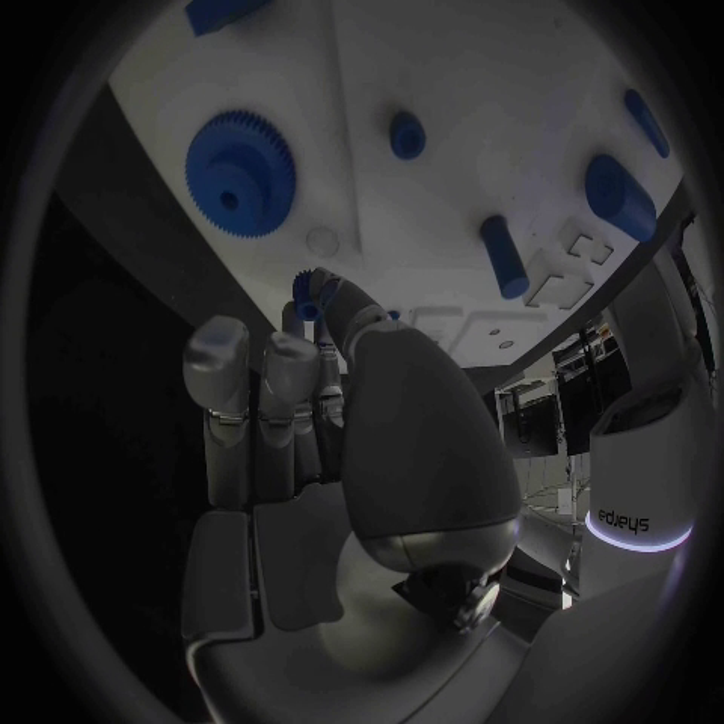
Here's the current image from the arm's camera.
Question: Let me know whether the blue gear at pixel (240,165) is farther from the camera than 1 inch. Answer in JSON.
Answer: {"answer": true}

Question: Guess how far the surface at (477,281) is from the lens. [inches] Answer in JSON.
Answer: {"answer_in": 6.1}

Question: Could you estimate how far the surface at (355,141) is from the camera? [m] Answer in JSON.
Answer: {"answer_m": 0.068}

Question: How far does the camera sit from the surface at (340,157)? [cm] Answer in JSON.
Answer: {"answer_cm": 8.3}

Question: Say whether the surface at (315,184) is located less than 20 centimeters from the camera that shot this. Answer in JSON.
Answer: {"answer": true}

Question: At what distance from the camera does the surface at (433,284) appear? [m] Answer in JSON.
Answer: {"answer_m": 0.164}

